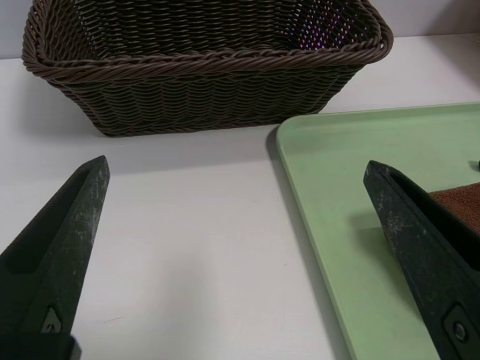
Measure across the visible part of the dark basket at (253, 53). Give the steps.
True size ≈ 27.2 cm
Edges: (23, 59), (378, 59)
Size in pixels = 378 - 23 = 355 px
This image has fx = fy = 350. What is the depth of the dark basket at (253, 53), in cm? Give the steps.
Depth = focal length · true size / size in pixels = 350 · 27.2 / 355 = 26.8 cm
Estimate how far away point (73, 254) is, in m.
0.088
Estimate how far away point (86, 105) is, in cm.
30.4
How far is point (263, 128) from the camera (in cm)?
35.7
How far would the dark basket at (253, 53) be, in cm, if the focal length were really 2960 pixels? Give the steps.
Depth = focal length · true size / size in pixels = 2960 · 27.2 / 355 = 226.8 cm
